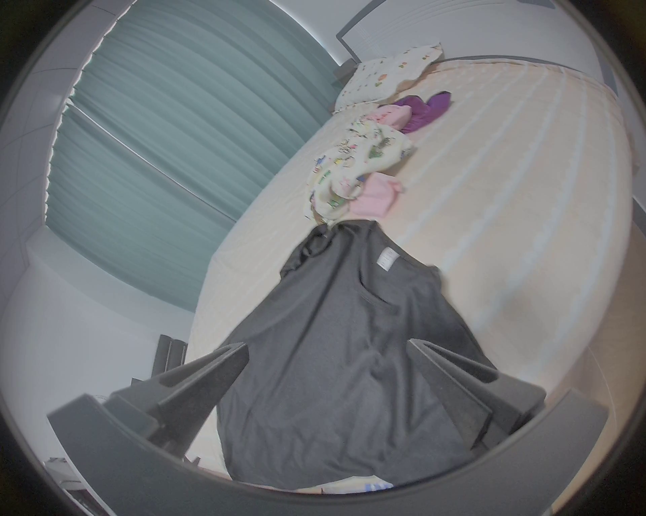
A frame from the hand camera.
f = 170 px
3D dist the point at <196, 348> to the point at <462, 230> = 103.8 cm.
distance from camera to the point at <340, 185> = 32.0 cm.
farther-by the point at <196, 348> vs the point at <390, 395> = 51.6 cm.
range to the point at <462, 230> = 19.3 cm.
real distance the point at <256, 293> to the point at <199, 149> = 146.3 cm.
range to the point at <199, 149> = 111.6 cm.
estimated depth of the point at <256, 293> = 47.7 cm.
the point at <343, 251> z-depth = 31.3 cm.
